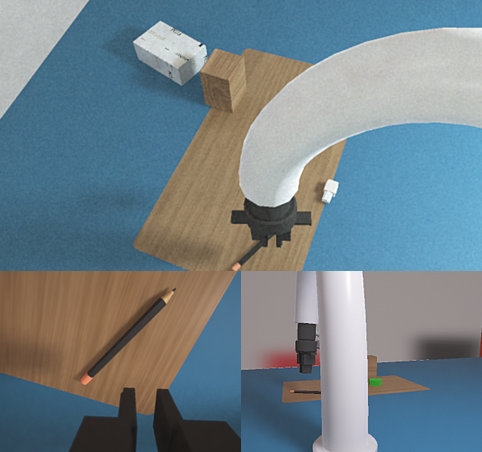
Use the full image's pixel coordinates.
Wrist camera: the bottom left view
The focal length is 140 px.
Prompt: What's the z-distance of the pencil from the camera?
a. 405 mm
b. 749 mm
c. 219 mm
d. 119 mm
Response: d.

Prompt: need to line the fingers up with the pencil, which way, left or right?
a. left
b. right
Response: a.

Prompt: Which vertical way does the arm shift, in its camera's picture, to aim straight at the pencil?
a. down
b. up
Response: b.

